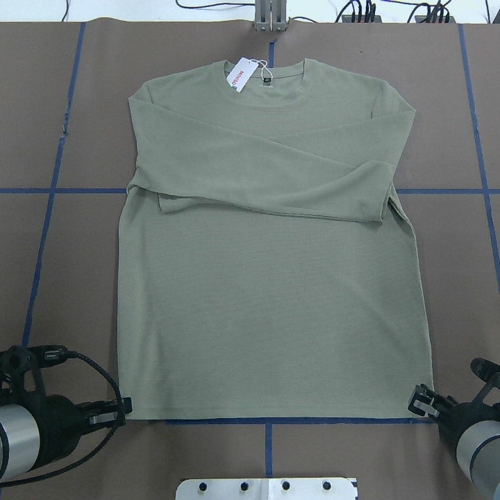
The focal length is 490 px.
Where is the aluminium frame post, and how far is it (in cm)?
(269, 14), 98.7 cm
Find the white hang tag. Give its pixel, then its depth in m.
(241, 73), 0.982 m
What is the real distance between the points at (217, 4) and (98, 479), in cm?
106.9
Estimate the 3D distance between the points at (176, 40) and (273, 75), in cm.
22.6
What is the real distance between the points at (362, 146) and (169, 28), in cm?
48.7
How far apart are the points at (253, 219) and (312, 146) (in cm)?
18.9
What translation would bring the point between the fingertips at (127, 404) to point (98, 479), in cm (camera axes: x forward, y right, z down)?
3.0, -5.3, 12.2
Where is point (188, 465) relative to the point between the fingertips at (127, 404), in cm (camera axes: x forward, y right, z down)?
3.8, 8.0, 10.4
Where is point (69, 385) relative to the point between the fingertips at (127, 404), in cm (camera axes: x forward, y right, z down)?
7.5, -11.7, -0.7
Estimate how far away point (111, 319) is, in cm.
80.6
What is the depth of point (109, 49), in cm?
100.3
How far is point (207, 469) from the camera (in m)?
0.731
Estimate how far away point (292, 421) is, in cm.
76.0
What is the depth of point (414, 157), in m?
0.930
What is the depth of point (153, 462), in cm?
73.5
